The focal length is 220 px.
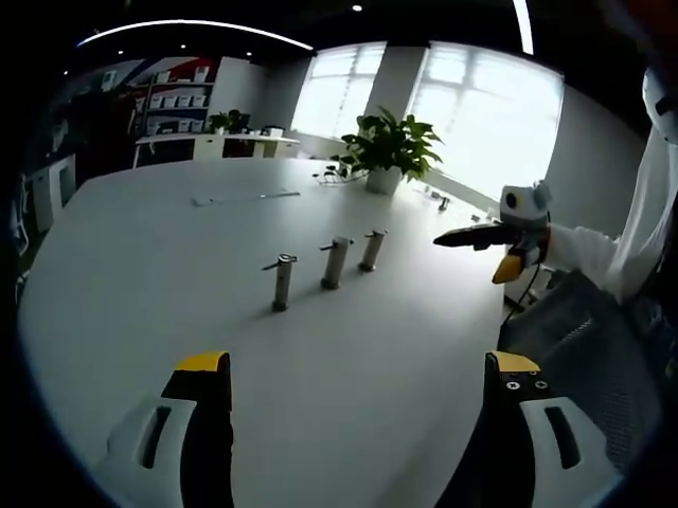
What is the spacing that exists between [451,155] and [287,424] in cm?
264.2

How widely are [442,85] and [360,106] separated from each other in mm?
1263

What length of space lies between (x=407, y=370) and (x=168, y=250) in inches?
13.55

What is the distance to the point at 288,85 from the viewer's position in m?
3.494

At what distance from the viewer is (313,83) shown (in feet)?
10.361

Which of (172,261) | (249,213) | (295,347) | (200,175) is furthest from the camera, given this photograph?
(200,175)

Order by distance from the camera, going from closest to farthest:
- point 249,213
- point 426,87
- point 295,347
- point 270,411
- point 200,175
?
point 270,411, point 295,347, point 249,213, point 200,175, point 426,87

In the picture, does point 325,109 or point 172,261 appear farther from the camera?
point 325,109

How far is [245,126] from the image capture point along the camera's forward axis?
2.970 metres

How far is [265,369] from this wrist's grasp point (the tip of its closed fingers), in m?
0.097

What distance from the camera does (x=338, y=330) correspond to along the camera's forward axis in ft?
0.742

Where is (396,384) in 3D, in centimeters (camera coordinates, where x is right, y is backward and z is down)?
(4.1, -18.4, 11.8)

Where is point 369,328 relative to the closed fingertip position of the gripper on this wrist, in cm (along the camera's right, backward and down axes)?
(1.4, -12.5, 1.9)

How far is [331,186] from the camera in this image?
0.762 m

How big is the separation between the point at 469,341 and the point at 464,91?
2.762 m

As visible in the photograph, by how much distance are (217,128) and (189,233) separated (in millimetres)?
3194

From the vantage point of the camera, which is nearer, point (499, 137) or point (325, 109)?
point (499, 137)

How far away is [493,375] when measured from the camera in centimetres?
8.2

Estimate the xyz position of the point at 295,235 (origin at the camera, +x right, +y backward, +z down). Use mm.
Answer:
(-101, -381, -41)

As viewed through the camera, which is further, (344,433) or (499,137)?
(499,137)

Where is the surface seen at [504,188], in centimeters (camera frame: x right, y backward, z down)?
(23.0, -27.2, -10.6)

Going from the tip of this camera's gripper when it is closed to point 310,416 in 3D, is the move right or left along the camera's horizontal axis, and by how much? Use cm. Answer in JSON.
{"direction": "left", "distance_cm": 3.6}

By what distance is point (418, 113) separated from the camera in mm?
2217

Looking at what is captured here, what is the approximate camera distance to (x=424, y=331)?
10.10 inches

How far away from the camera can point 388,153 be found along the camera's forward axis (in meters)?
0.771

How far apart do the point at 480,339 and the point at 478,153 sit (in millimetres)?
2389

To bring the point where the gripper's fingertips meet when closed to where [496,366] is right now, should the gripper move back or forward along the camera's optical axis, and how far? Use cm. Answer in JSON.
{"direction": "back", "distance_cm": 3.1}
